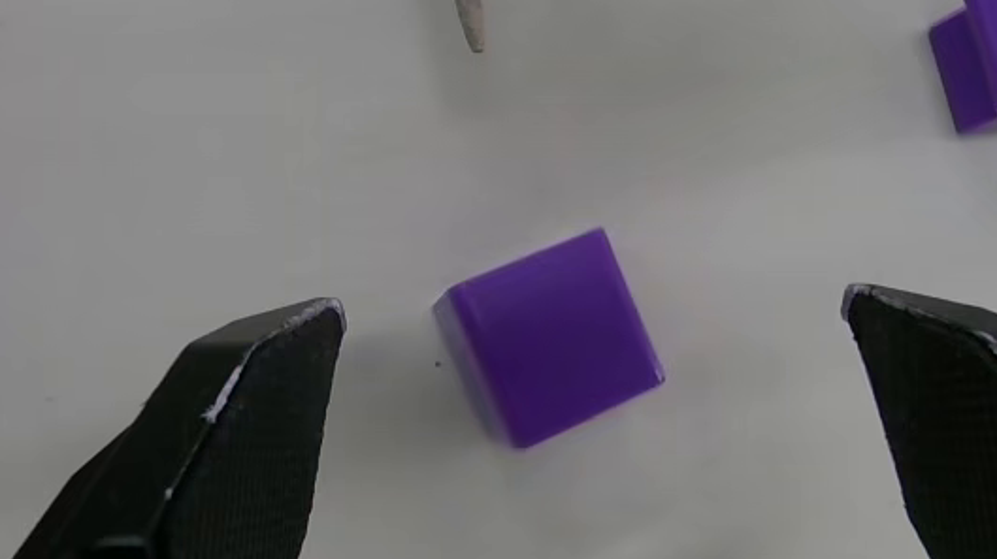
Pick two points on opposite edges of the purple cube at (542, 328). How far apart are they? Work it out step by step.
True span ≈ 2.9 cm
Edge pixels: (515, 262), (582, 422)
Span in pixels = √((582 − 515)² + (422 − 262)²) = 173 px
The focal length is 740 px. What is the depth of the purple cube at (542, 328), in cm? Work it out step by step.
Depth = focal length × true span / span in pixels = 740 × 2.9 / 173 = 12.4 cm
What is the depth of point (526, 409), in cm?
12.1
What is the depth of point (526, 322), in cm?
12.3
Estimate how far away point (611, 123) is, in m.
0.16
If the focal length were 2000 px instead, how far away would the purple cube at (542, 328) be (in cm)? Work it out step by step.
Depth = focal length × true span / span in pixels = 2000 × 2.9 / 173 = 33.5 cm
